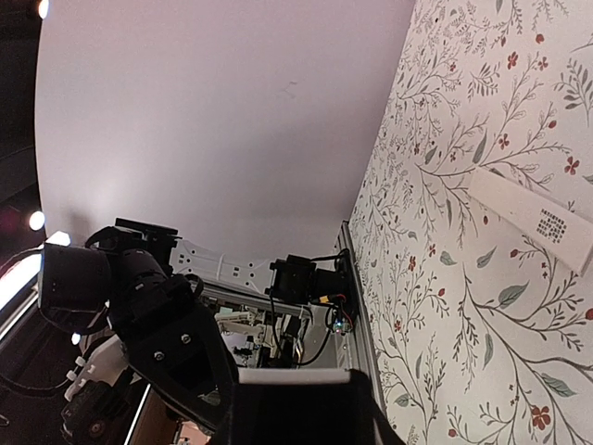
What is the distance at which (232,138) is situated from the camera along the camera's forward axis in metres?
0.701

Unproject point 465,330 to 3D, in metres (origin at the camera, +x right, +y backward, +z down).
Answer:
(0.137, -0.224, 0.090)

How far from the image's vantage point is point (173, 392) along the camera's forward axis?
0.155 metres

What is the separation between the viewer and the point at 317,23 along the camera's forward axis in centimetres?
58.2

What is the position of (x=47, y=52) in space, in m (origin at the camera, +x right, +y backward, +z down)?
(-0.680, -0.586, -0.459)

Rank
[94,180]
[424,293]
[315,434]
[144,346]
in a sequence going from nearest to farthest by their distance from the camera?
[315,434], [144,346], [424,293], [94,180]

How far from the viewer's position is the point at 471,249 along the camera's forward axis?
0.811 ft

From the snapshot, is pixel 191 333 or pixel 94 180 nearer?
pixel 191 333

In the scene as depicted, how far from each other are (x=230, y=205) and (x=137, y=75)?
1.311ft

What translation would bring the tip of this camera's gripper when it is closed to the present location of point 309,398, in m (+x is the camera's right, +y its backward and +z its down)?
(0.002, 0.019, -0.006)

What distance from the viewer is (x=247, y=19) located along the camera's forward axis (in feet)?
1.908

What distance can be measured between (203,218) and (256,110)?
307 millimetres

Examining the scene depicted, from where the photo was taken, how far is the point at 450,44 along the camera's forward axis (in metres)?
0.341

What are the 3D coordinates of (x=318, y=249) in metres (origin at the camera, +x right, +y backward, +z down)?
(0.053, -0.823, 0.075)

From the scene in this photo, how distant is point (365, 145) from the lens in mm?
693

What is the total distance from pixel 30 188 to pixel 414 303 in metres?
3.031

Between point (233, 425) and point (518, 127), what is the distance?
0.881 ft

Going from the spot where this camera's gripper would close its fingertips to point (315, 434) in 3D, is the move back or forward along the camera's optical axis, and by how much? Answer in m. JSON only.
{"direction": "back", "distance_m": 0.029}

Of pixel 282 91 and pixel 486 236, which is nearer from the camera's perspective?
pixel 486 236

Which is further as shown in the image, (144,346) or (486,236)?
(486,236)

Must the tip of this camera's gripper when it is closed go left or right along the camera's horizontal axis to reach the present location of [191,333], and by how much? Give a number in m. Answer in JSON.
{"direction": "left", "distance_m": 0.070}

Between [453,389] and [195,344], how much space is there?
8.07 inches

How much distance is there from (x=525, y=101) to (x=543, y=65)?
0.034m

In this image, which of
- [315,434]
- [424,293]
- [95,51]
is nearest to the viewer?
[315,434]

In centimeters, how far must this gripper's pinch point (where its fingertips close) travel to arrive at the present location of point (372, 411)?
3.2

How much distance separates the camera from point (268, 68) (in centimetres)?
62.9

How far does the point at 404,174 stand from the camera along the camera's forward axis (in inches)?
17.59
